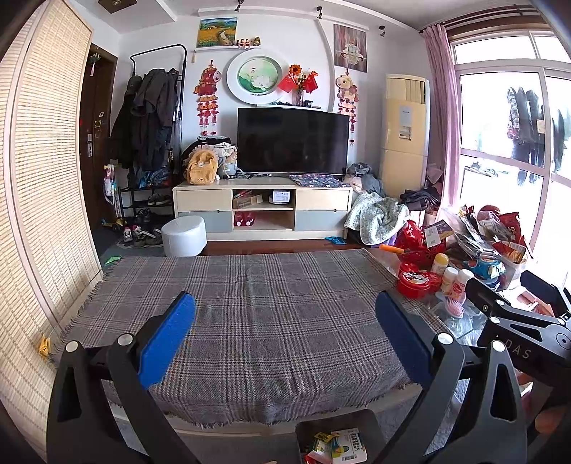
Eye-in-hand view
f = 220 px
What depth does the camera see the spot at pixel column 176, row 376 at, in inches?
approximately 12.3 in
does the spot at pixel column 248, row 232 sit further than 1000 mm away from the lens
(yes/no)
yes
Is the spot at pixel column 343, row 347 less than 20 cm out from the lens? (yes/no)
no
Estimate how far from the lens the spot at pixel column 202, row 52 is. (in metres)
approximately 1.576 m
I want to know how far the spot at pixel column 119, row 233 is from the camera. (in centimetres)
approximately 178.5 cm
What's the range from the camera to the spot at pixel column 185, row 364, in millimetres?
approximately 342 mm
